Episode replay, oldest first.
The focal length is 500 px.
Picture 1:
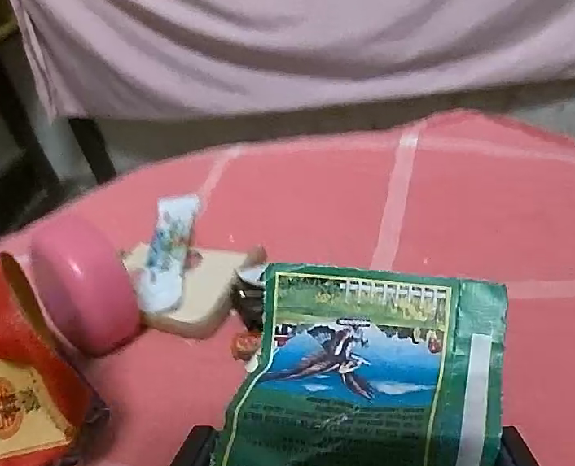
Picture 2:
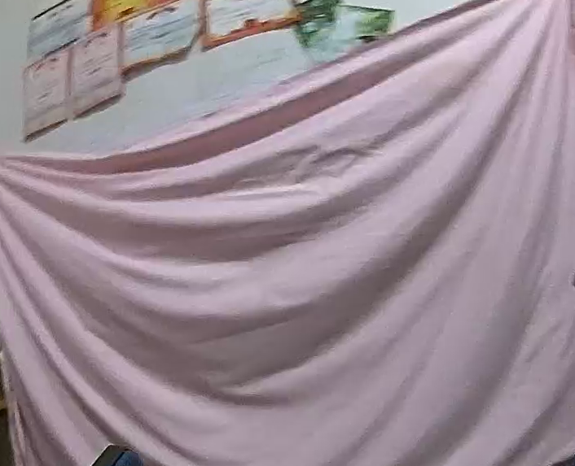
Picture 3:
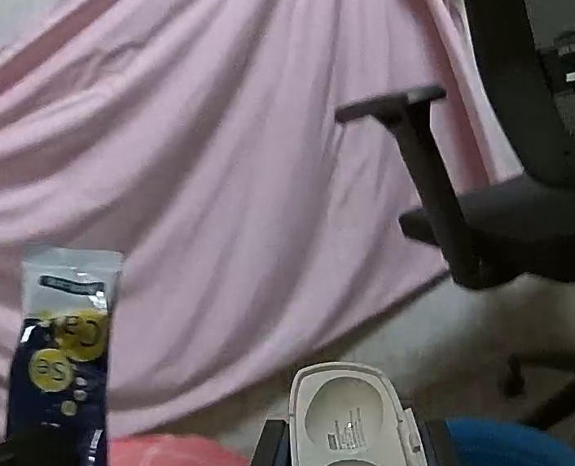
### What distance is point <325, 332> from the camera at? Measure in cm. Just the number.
111.7

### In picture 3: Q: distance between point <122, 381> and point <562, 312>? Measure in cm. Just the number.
110.0

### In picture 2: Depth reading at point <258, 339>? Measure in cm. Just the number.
107.3

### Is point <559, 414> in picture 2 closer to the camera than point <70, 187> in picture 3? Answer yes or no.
yes

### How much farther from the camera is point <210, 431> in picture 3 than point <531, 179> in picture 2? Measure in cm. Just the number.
23.0

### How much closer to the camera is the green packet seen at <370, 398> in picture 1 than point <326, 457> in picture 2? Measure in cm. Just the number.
91.0

